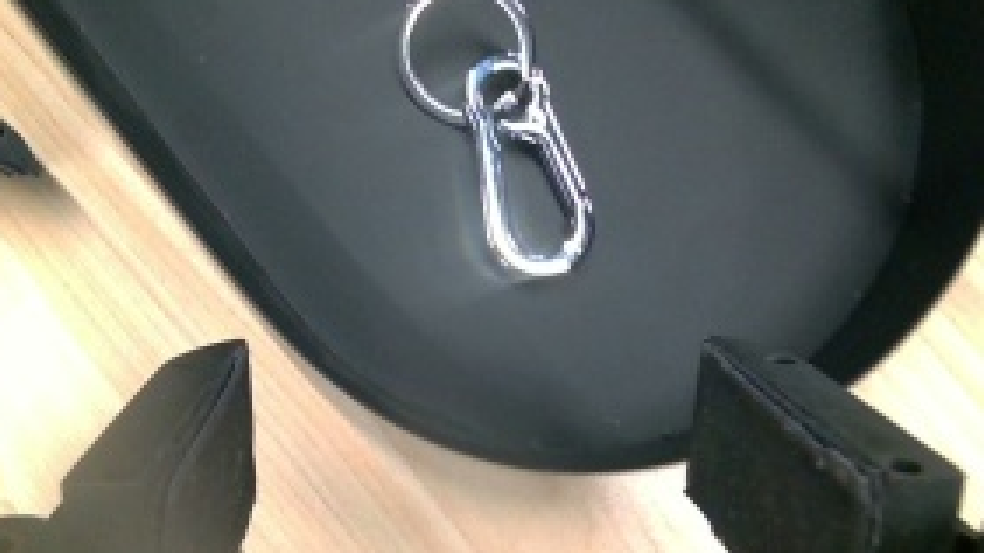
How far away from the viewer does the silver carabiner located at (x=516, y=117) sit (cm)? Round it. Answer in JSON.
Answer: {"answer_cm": 17}
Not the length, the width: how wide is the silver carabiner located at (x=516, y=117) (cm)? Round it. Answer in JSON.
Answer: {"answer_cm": 2}
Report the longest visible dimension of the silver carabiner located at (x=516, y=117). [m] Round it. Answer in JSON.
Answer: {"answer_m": 0.05}
